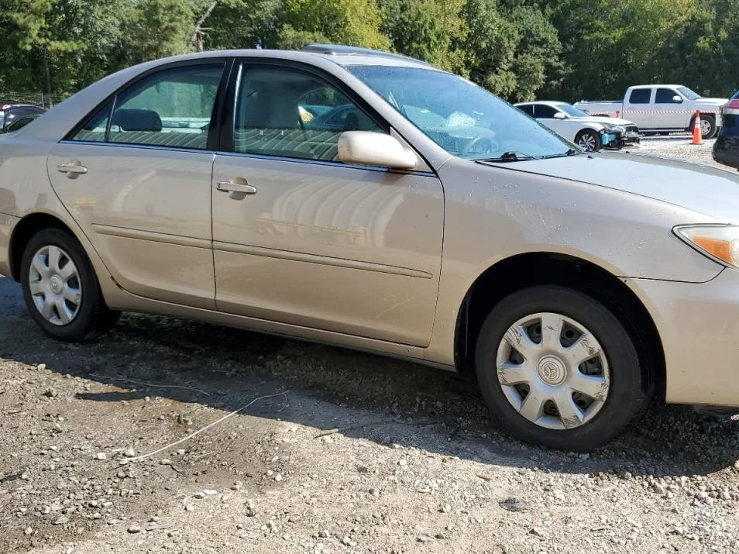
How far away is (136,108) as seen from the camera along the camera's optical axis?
4.83m

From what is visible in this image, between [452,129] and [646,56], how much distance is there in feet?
242

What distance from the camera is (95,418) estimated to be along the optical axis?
13.1 feet

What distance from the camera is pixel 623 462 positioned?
3.41m

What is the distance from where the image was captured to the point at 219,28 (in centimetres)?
6132

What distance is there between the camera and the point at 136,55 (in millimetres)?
55094

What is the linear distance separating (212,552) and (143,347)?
8.43ft

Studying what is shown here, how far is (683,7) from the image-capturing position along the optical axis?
251 ft

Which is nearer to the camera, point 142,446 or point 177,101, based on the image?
point 142,446

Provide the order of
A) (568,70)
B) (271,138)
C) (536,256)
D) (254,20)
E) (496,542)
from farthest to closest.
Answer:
(568,70) → (254,20) → (271,138) → (536,256) → (496,542)

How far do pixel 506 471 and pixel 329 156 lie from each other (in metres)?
1.67

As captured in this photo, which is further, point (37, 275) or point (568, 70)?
point (568, 70)

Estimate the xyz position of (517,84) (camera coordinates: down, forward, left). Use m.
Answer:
(-15.98, 70.54, -12.31)

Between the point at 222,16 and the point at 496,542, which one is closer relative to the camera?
the point at 496,542

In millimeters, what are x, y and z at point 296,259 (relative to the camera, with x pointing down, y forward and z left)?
(-80, 4063, 346)

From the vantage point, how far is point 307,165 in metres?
4.06

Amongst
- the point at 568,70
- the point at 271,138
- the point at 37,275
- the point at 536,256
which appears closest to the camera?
the point at 536,256

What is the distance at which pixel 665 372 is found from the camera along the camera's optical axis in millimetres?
3294

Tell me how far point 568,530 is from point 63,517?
5.79ft

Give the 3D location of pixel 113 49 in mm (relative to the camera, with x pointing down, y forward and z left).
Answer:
(-14397, 55332, 16222)

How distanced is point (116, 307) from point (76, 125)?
1.07 m

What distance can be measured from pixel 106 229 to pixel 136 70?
93 cm

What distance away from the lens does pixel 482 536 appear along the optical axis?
9.31 feet
